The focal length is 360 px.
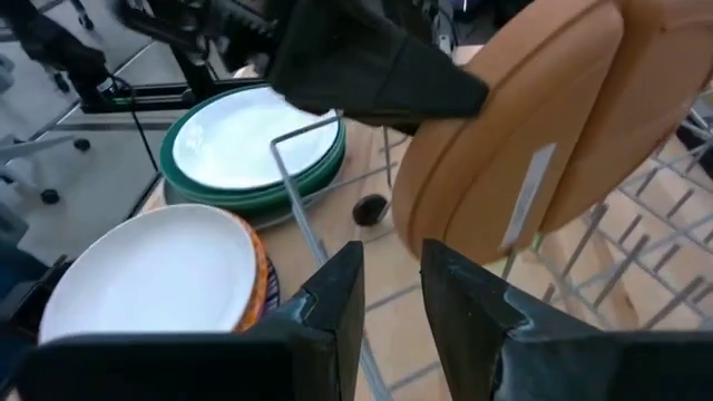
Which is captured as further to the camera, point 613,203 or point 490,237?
point 613,203

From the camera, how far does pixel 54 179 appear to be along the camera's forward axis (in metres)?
1.789

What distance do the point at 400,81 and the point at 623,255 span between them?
1.181 feet

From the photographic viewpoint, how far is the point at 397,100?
135mm

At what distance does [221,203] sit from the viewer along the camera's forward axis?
1.401 ft

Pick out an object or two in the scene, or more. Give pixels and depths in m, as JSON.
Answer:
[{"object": "plate", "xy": [513, 146], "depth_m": 0.131}]

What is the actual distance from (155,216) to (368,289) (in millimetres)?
245

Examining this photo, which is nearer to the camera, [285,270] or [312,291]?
[312,291]

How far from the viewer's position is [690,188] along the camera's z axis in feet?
1.346

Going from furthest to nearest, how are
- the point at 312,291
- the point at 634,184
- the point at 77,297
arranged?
1. the point at 634,184
2. the point at 77,297
3. the point at 312,291

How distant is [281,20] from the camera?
0.143m

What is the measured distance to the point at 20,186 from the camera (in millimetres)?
1769

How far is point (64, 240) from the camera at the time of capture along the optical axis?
1.495 metres

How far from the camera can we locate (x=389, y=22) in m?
0.135

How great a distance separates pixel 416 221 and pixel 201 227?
31.4 cm

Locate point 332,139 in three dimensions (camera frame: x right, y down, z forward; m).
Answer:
(-0.029, -0.080, 0.479)

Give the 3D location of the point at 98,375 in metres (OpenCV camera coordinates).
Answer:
(-0.025, 0.017, 0.035)

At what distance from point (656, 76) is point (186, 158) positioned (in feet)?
1.560
